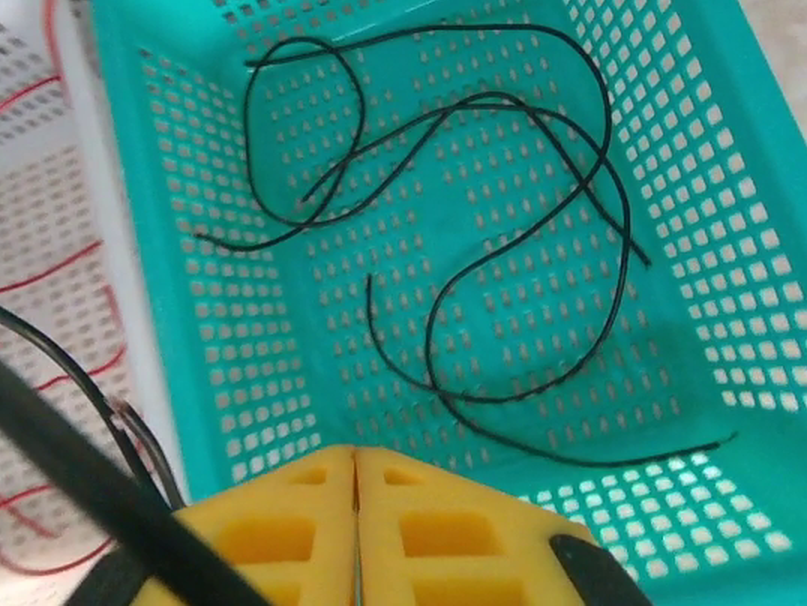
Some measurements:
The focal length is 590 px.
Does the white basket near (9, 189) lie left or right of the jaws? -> left
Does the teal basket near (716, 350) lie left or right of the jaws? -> right
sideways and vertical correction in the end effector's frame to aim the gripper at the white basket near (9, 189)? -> left 23.7 centimetres, then down 6.6 centimetres
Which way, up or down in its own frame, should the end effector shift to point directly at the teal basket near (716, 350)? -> down
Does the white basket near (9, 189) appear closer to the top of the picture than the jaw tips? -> yes
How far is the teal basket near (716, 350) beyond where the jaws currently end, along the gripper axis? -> 15.8 centimetres
